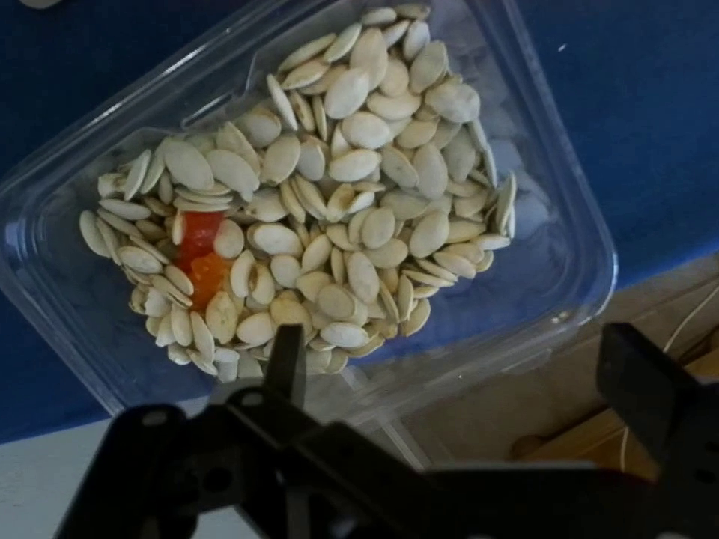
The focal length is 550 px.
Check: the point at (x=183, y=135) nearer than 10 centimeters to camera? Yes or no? No.
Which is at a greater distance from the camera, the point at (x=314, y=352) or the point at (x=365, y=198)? point at (x=314, y=352)
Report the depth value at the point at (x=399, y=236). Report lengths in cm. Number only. 21.2
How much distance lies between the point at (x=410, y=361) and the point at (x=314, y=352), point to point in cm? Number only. 4.1
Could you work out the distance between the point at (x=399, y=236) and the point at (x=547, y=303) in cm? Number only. 5.9
